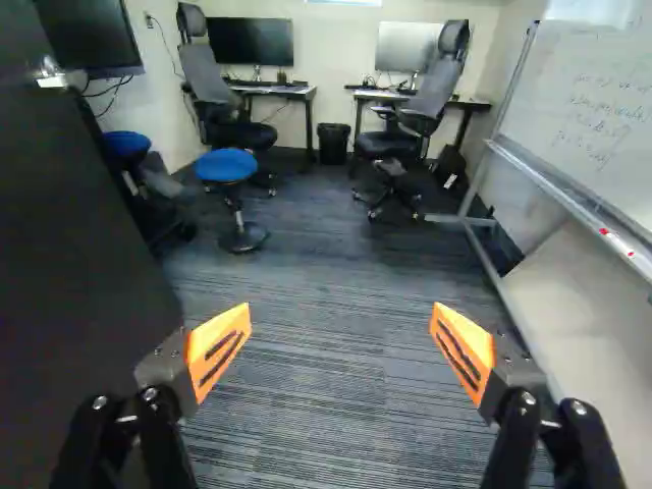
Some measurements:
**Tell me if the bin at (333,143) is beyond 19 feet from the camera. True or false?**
false

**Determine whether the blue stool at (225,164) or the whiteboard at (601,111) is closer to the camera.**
whiteboard

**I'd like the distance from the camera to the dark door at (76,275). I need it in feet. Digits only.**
1.8

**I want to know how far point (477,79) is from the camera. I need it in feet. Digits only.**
7.9

